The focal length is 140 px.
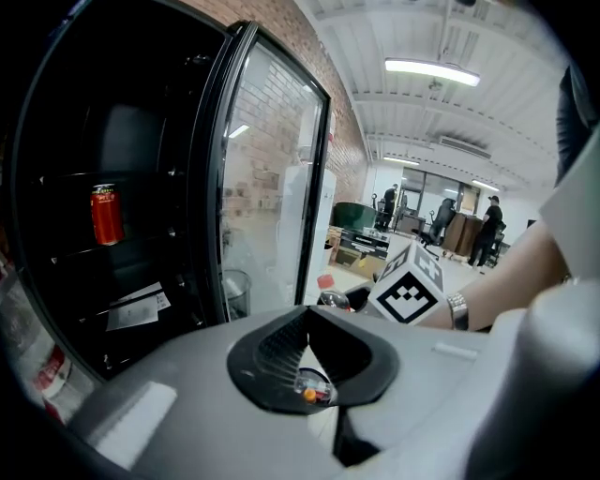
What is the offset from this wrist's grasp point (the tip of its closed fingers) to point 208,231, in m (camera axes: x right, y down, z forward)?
(-0.173, -0.066, 0.109)

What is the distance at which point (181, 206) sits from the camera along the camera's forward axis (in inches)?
9.36

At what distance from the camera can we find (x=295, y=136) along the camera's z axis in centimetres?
36.0

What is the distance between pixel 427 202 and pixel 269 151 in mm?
5370

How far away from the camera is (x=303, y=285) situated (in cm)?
58.0

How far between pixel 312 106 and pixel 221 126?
35.0cm

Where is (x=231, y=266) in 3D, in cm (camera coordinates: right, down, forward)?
(-17.3, 6.8, 31.3)

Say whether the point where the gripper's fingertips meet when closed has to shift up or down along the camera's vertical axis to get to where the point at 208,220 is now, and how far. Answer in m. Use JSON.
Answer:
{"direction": "up", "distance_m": 0.083}

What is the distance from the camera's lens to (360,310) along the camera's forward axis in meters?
0.192

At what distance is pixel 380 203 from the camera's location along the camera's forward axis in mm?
3932

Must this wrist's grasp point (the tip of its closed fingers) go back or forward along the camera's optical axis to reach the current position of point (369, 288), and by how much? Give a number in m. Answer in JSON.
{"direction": "forward", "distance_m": 0.122}

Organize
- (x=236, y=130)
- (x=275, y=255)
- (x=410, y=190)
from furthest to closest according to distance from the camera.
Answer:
(x=410, y=190) → (x=275, y=255) → (x=236, y=130)

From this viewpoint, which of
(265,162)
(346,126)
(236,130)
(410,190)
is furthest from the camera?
(410,190)

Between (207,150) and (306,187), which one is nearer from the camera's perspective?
(207,150)

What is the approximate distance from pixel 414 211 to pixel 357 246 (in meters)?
4.022

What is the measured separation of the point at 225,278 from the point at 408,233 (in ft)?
15.271

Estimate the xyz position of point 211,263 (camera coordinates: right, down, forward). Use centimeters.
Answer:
(-17.4, 4.9, 23.7)

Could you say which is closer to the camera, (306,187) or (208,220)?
(208,220)

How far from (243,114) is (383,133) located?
14.178 ft

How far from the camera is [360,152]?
2.937 metres

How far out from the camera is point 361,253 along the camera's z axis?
50.03 inches

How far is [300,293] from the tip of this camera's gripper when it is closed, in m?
0.513

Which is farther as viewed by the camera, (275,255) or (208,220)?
(275,255)

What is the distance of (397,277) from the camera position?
0.132 meters

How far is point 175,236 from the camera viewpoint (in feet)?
0.883

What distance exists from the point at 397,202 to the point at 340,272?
3742 mm

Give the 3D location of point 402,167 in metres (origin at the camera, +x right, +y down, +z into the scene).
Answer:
(3.151, -2.267, 3.710)
